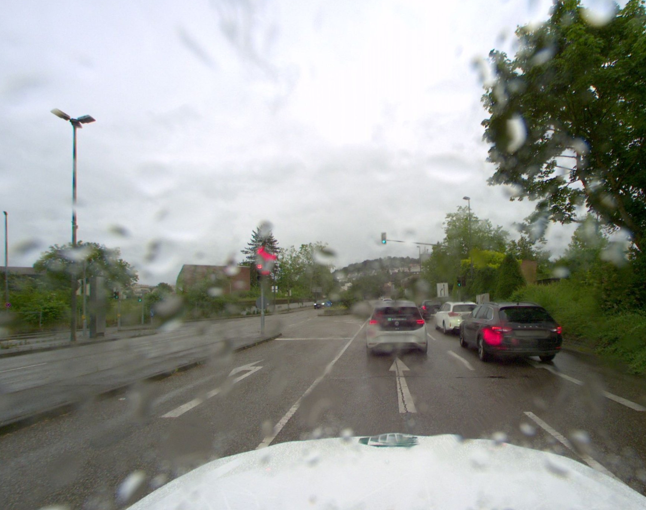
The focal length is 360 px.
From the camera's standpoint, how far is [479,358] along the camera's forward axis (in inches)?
337

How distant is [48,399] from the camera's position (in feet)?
19.7

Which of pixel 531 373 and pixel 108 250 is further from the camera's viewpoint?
pixel 108 250

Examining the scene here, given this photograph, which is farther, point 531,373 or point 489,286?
point 489,286

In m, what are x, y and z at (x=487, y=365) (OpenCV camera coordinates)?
(3.74, 2.45, 7.56)

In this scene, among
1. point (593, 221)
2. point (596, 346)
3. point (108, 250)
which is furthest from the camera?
point (108, 250)

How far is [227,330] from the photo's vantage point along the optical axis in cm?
2204

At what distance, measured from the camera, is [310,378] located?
23.4ft

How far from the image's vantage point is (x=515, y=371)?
6.97 m

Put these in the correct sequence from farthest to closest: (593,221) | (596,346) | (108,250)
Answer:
(108,250) > (593,221) > (596,346)

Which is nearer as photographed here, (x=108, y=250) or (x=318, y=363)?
(x=318, y=363)

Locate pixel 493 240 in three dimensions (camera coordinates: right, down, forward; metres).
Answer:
(27.10, -2.43, 54.50)

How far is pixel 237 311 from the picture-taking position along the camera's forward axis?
45.6 meters

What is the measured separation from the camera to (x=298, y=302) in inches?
2593

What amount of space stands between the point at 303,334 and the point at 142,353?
6.94 meters

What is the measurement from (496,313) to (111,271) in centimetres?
8040

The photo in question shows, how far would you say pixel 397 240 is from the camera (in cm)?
2947

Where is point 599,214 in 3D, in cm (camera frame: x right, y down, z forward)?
(883, -133, 1053)

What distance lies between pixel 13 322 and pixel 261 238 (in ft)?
166

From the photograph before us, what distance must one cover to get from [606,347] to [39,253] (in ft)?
287

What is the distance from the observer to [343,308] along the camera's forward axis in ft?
119

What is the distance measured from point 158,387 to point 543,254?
82496 millimetres

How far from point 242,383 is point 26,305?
39290 millimetres
